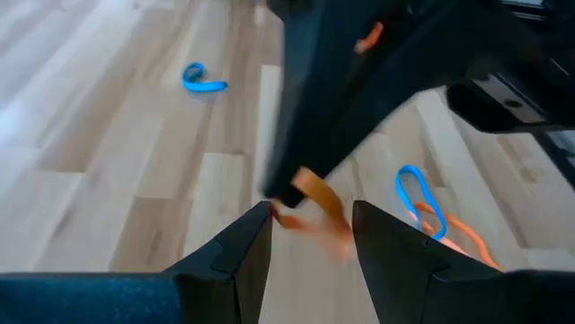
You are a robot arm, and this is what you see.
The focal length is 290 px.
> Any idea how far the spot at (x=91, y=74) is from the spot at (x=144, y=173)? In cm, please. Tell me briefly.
The distance separating the spot at (x=91, y=74) and the spot at (x=144, y=173) is roughly 15.1 centimetres.
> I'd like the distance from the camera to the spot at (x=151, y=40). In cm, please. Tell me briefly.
The depth of the spot at (x=151, y=40) is 35.2 centimetres.
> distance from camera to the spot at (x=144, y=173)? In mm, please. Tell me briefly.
The range from the camera to the spot at (x=144, y=173) is 233 millimetres.
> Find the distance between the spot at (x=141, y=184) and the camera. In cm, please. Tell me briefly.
Seen from the camera, the spot at (x=141, y=184) lies at a depth of 22.6 centimetres.
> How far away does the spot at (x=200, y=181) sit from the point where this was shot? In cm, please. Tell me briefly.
The spot at (x=200, y=181) appears at a camera distance of 23.5 centimetres.
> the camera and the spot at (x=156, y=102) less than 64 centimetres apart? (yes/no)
yes
